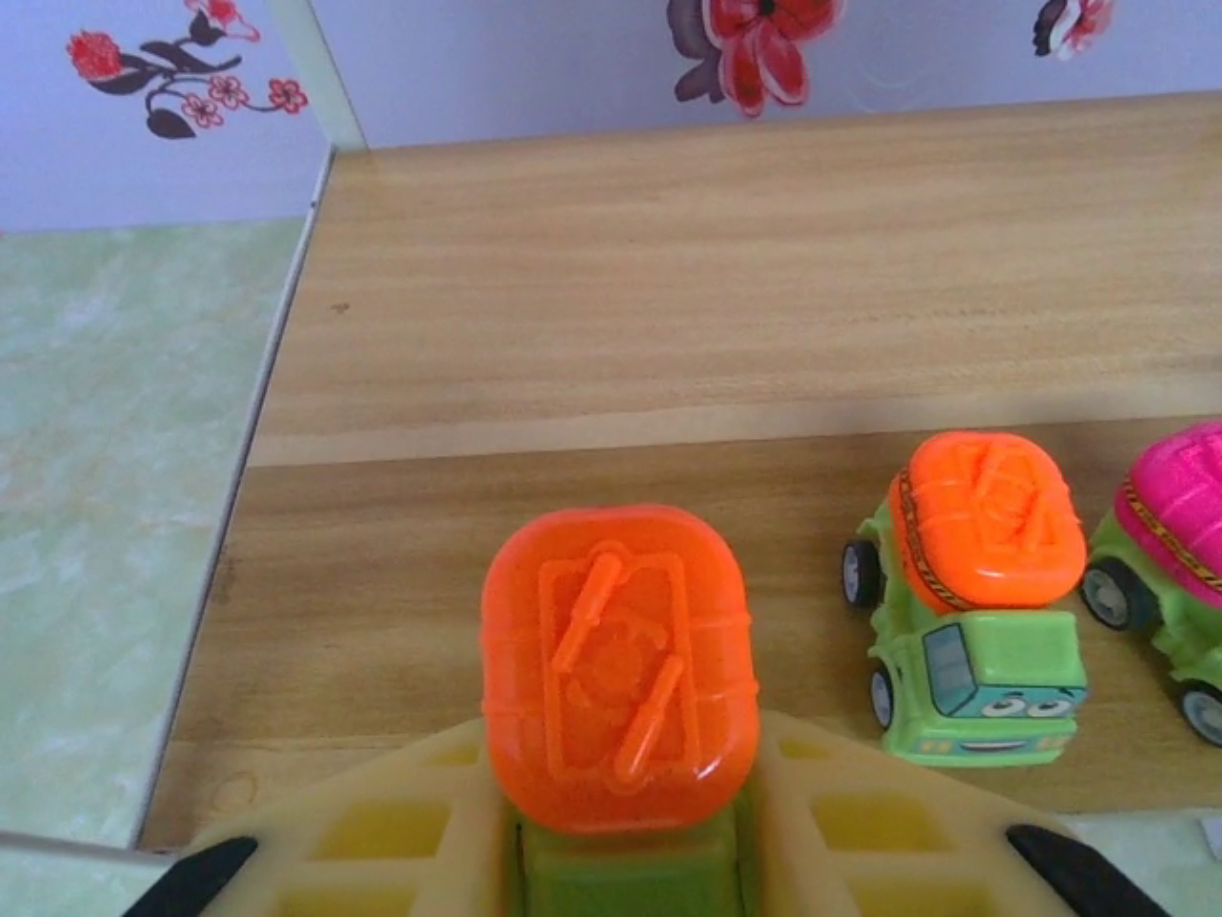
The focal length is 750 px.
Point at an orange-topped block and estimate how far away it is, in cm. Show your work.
Position in the image: (621, 715)
Endpoints: (608, 508), (627, 830)
Size in the image = sqrt((627 - 608)**2 + (830 - 508)**2) = 323 px
Physical size ~ 3.0 cm
Depth = focal length * physical size / size in the image = 750 * 3.0 / 323 = 7.0 cm
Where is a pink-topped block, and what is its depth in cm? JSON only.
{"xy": [1169, 497], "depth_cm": 12.0}
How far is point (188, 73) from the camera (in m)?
0.389
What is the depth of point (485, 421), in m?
0.173
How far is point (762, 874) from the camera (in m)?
0.069
